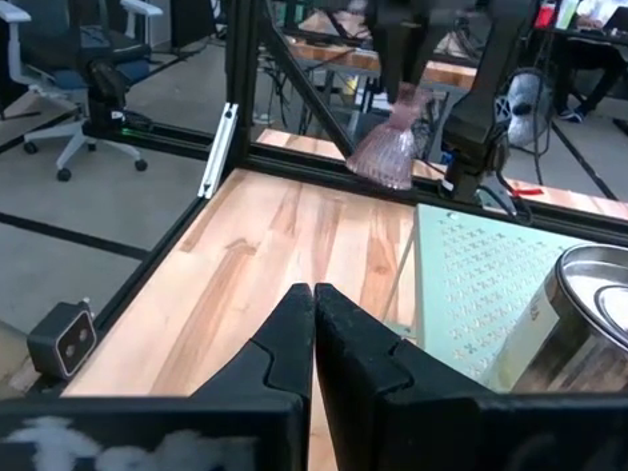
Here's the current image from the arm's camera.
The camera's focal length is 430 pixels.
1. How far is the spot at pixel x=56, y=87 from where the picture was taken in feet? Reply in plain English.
The camera is 6.3ft from the spot at pixel x=56, y=87.
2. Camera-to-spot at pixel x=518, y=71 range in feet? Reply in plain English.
Depth: 1.9ft.
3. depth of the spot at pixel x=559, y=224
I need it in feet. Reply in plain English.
It's 2.3ft away.
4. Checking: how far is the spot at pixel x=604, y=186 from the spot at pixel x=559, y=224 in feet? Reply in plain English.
They're about 9.3ft apart.
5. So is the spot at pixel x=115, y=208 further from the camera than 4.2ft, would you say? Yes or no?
Yes.
